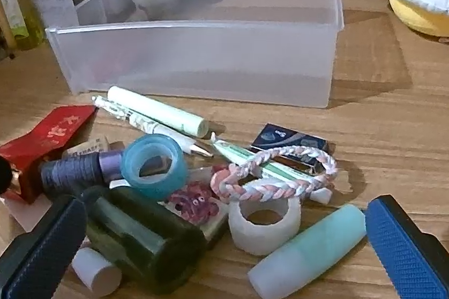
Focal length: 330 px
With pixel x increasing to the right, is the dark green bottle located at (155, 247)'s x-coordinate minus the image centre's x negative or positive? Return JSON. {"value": "negative"}
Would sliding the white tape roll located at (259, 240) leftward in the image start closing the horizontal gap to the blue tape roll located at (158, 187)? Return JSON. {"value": "yes"}
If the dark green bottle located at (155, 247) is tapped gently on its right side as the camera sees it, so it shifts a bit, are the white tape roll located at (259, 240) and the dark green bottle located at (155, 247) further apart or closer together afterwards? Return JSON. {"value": "further apart"}
